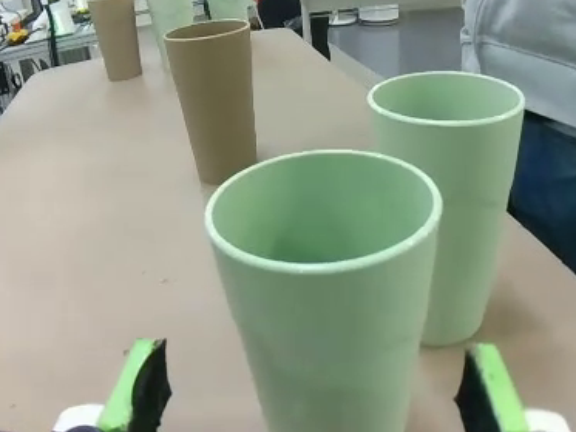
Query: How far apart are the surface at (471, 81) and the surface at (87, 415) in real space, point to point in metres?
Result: ~0.290 m.
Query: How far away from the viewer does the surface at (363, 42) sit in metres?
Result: ~4.791 m.
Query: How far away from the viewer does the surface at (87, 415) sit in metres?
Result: ~0.102 m.
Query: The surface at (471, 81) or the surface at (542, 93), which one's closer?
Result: The surface at (471, 81).
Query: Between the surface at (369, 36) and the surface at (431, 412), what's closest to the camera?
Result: The surface at (431, 412).
